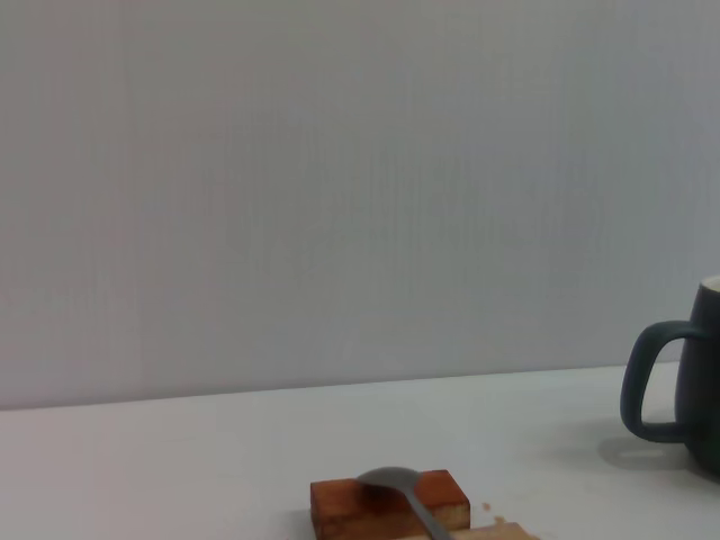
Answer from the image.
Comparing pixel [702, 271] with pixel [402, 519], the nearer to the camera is pixel [402, 519].
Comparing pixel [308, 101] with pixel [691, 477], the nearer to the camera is pixel [691, 477].
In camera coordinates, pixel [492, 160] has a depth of 18.2in.
